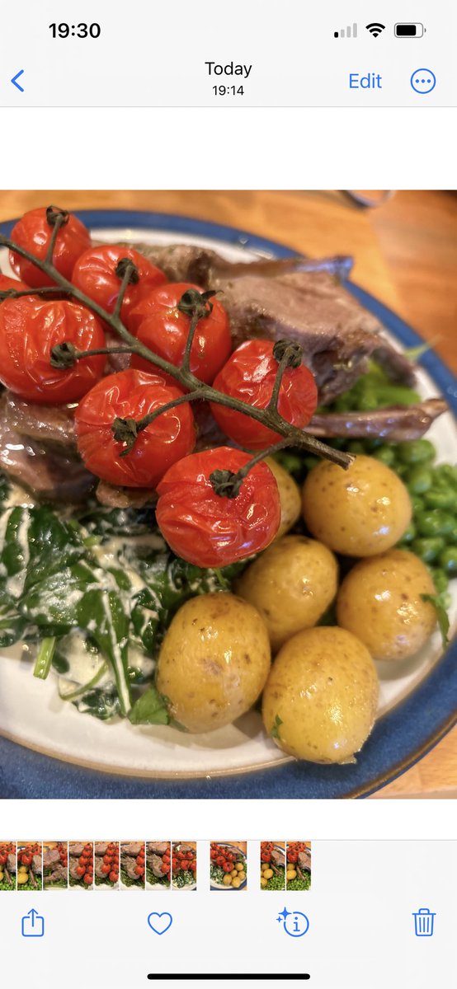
Query: Estimate how far the baby potato at (213, 661) lies from the browned meat at (292, 311) in the physical scene.
[a] 0.189 m [b] 0.127 m
Result: b
Query: Estimate how far the spot at pixel (252, 781) lies from the spot at pixel (286, 597) in the physical scene.
[a] 0.007 m [b] 0.062 m [c] 0.015 m [d] 0.030 m
Result: b
Query: Estimate how far the roasted cherry tomato at (214, 513) lies from the spot at pixel (207, 265) in the physical scene.
[a] 0.117 m [b] 0.223 m
Result: a
